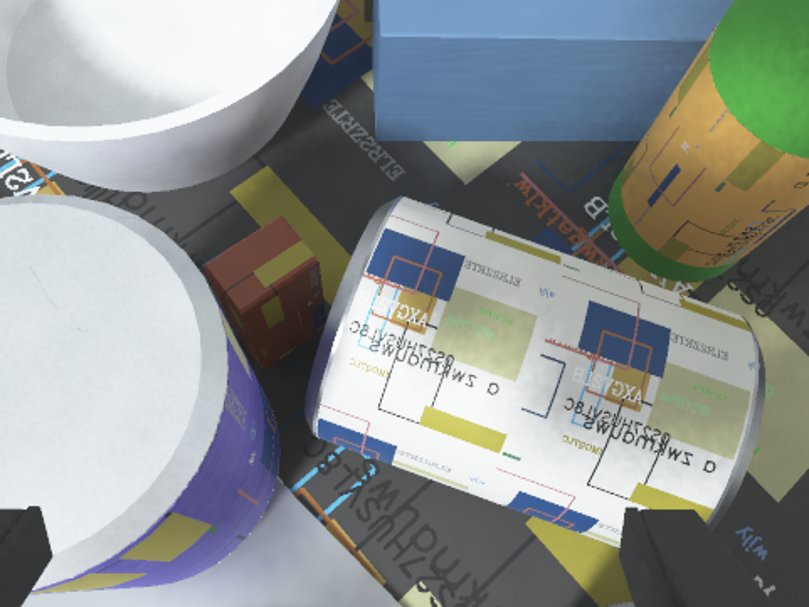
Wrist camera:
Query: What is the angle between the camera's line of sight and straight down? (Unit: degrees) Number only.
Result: 20
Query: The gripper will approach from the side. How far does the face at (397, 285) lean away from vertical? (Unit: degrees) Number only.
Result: 88
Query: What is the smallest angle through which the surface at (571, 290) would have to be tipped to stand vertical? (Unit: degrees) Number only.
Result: 66
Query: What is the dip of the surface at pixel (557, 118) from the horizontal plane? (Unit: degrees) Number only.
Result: 90
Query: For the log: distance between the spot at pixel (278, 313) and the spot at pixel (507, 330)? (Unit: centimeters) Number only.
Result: 6.9
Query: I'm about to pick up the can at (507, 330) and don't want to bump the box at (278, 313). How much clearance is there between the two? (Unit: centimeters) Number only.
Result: 1.0
